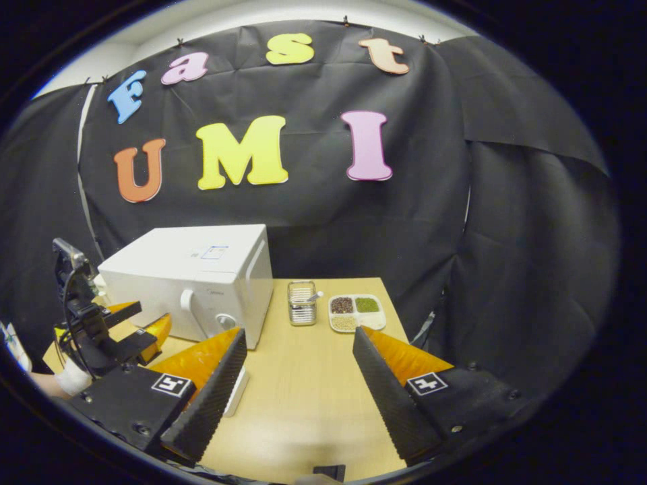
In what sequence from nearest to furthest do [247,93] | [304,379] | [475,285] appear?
[304,379], [247,93], [475,285]

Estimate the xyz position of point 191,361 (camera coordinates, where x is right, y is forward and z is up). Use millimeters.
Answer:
(-67, 80, -72)

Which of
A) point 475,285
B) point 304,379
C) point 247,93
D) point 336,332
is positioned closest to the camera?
point 304,379

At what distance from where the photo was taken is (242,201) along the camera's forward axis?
76.8 centimetres

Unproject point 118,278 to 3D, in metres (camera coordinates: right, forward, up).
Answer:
(-0.481, 0.323, -0.095)

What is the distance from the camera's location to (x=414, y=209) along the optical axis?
780 millimetres

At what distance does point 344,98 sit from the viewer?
61.8 centimetres

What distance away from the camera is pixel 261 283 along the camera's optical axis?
530mm

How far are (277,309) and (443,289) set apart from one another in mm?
817

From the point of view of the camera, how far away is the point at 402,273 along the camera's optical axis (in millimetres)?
886

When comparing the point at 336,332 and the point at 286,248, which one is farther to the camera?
the point at 286,248

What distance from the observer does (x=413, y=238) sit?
32.42 inches

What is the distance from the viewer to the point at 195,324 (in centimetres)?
35.4

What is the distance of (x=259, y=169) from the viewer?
2.384 ft

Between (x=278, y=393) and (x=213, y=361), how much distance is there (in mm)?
378

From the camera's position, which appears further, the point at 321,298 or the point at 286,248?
the point at 286,248

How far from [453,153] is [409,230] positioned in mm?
423

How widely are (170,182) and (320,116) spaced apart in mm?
666

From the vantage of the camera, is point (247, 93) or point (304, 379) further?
point (247, 93)

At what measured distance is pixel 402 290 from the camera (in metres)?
0.92

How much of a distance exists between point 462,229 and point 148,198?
1.39m

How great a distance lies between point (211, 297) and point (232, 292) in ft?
0.16

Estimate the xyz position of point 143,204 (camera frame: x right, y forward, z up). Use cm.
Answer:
(-78.8, 69.0, 20.5)
